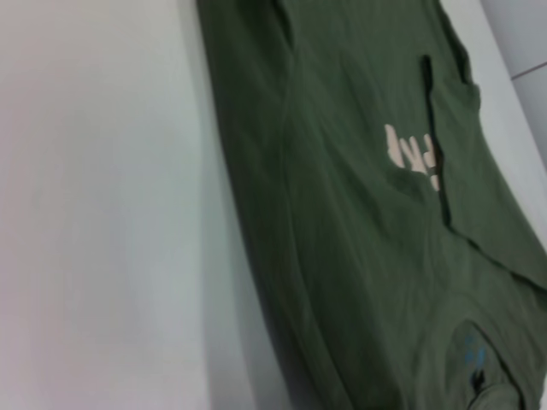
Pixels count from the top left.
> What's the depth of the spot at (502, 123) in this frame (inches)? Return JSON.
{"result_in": 27.2}
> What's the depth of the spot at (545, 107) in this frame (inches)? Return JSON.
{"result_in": 33.7}
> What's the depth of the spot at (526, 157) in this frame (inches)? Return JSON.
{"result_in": 29.3}
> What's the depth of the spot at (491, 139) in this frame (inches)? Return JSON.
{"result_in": 24.0}
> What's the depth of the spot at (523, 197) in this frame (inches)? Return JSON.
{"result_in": 25.4}
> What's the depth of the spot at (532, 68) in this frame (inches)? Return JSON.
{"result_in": 33.8}
